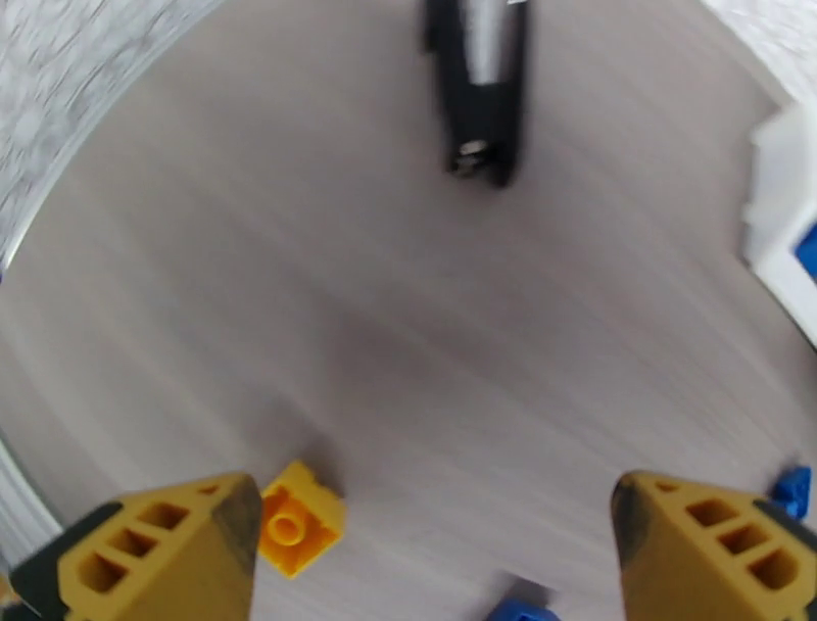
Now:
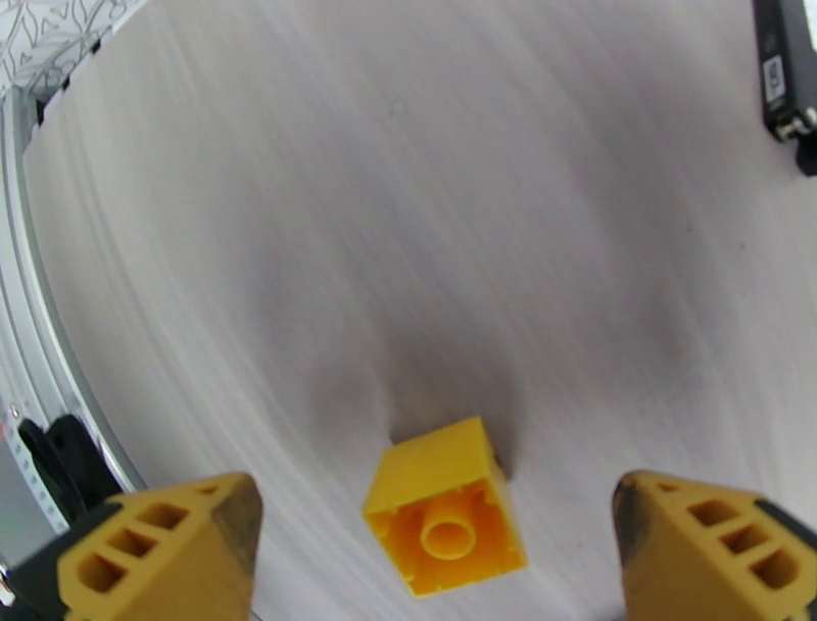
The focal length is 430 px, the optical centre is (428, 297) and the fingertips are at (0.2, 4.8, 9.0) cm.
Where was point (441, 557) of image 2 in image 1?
[287, 543]
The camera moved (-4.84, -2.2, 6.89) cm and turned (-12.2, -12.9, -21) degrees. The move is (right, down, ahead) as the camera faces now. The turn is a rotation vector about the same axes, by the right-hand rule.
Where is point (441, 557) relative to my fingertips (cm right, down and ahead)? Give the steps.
In image 1: (287, 543)
Lens distortion: small
Corrected for the turn = (287, 543) rotated by (12.2, 12.9, 21) degrees = (342, 384)
Disparity in y = 384 - 557 = -173 px
Pixels from centre = 384 - 297 = 87 px
Depth = (focal length × move down - pixels from centre × move ahead) / disparity = (430 × (-2.2) - 87 × 6.89) / (-173) = (-946 - 599.43) / (-173) = -1545.43 / (-173) = 8.9 cm
Right of the camera ≈ 0.3 cm
Down from the camera ≈ 6.3 cm
From the fingertips = (right, down, depth) - fingertips = (0.3, 6.3, 8.9) - (0.2, 4.8, 9.0) = (0.1, 1.5, -0.1) cm
If I closed now, would that point be between the fingertips? maybe
